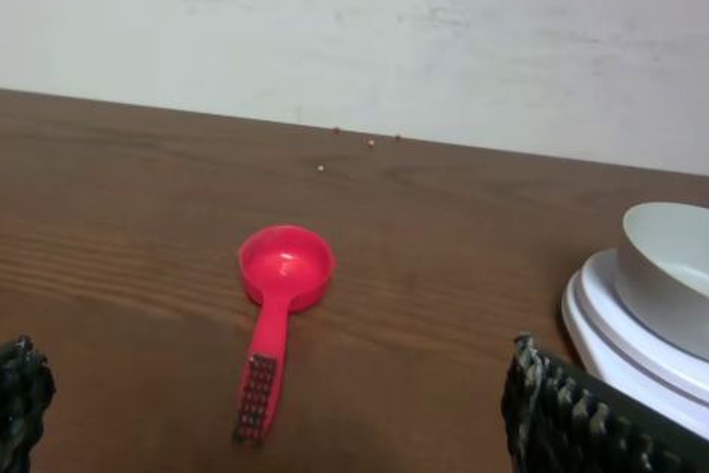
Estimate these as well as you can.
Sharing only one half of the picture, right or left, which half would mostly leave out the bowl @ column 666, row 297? left
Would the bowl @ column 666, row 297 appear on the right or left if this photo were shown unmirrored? right
